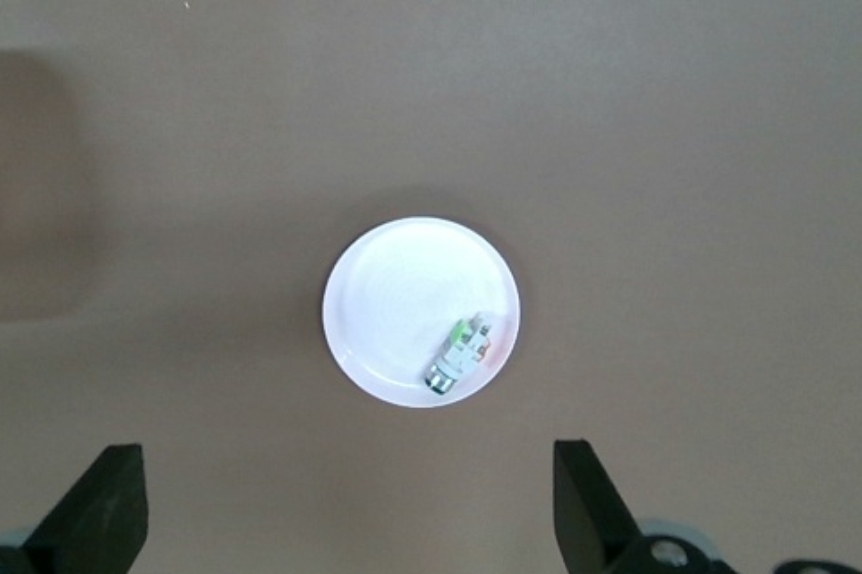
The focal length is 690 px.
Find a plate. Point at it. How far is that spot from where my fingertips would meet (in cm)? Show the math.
Where the fingertips would meet: pixel (350, 455), depth ≈ 16.4 cm
Plate: pixel (417, 276), depth ≈ 65.6 cm
Ahead = object depth - fingertip depth = 65.6 - 16.4 = 49.2 cm
Right of the fingertips ≈ 3.1 cm
Down from the fingertips ≈ 0.9 cm
Straight-line distance = √(ahead² + right² + down²) = √(49.2² + 3.1² + 0.9²) = 49.3 cm
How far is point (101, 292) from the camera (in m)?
0.67
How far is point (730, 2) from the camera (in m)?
0.62
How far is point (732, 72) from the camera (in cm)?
62.9
